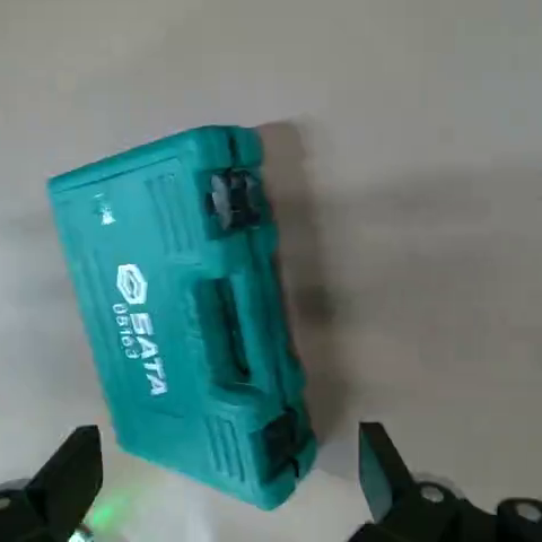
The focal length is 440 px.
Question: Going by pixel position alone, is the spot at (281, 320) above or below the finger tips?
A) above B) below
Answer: A) above

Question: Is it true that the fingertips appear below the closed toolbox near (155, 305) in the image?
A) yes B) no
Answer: A) yes

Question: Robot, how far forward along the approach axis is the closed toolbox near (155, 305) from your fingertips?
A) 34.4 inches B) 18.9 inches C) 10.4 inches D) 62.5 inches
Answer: C) 10.4 inches

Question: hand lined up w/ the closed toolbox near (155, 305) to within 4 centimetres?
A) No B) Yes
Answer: A) No

